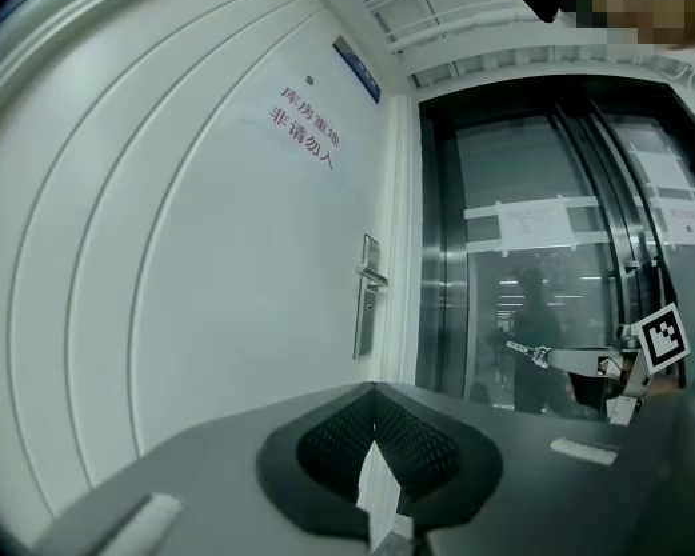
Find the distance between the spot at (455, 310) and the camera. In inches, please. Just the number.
30.9
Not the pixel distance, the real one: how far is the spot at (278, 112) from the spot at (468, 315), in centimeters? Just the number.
91.7
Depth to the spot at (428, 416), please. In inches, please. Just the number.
2.6
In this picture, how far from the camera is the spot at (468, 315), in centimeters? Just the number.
75.0
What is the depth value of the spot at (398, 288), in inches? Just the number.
23.3
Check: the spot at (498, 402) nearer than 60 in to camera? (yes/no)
Yes.
